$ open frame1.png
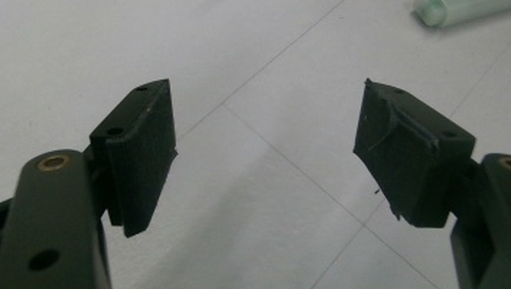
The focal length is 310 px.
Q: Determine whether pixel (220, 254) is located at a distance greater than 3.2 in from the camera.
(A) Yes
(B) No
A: A
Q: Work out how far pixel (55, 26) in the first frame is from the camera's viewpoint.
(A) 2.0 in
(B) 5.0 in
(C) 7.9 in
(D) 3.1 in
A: C
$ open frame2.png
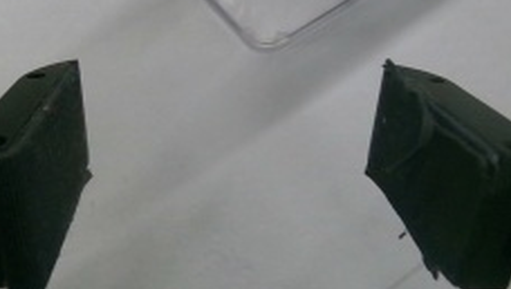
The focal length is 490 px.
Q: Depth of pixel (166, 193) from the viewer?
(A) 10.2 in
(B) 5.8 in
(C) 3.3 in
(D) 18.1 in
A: B
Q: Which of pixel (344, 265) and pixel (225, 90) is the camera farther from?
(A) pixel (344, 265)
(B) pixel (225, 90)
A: B
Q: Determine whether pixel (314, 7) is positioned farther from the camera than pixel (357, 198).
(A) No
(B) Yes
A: B
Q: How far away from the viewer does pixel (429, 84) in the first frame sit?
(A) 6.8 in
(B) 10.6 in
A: A
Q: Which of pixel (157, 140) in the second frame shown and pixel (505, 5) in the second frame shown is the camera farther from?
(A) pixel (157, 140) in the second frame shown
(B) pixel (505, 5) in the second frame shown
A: B
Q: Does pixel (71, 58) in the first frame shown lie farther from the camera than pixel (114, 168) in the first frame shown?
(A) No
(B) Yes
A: B
